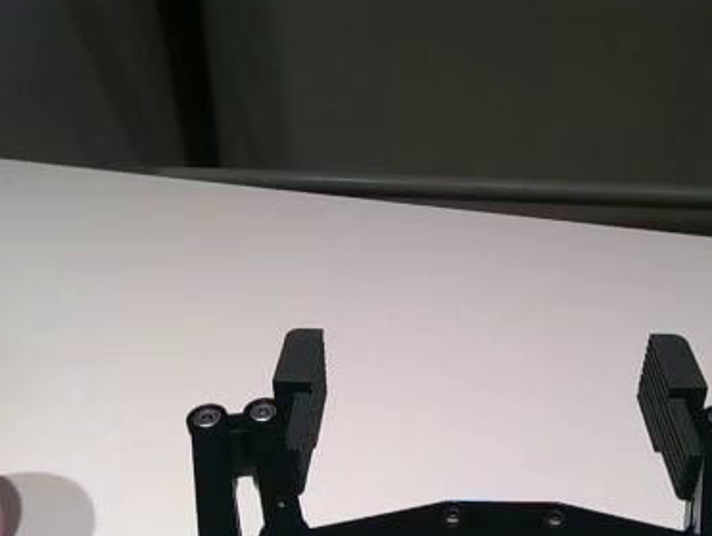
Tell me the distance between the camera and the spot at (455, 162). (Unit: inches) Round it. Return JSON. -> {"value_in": 38}
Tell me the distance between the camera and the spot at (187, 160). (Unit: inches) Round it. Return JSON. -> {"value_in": 42}
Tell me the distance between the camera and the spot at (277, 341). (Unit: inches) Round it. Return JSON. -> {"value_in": 14}
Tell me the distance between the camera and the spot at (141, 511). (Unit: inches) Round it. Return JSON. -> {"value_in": 11}
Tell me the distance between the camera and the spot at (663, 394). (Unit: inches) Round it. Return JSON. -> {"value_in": 6}
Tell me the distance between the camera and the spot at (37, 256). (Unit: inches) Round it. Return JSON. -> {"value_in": 18}
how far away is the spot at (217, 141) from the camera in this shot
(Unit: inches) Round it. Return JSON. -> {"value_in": 42}
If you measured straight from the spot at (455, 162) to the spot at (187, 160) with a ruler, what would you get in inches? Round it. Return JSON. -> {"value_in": 15}
